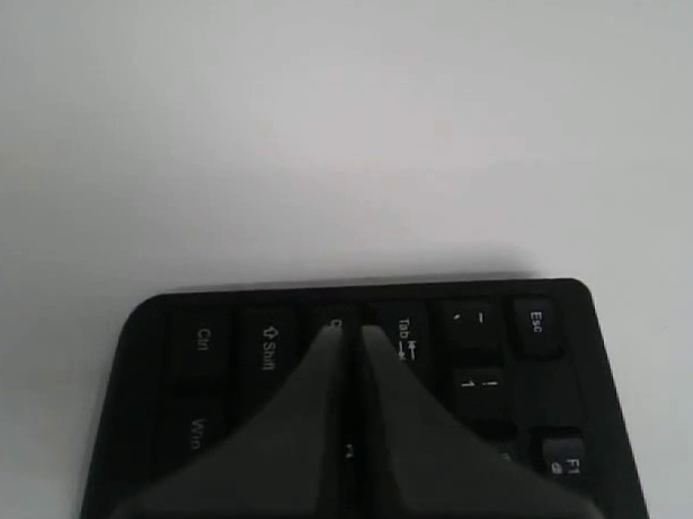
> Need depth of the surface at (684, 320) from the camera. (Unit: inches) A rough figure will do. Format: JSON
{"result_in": 7}
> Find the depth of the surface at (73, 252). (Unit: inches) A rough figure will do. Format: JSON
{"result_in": 7}
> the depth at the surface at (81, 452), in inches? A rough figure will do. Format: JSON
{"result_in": 6}
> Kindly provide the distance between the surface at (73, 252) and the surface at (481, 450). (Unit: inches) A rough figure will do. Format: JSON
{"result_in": 6}
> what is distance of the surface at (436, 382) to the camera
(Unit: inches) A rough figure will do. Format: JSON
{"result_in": 6}
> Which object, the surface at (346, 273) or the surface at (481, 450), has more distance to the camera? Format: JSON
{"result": "surface at (346, 273)"}
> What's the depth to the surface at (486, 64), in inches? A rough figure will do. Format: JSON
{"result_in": 9}
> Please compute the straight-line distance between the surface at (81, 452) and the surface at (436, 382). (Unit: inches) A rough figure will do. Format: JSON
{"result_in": 4}
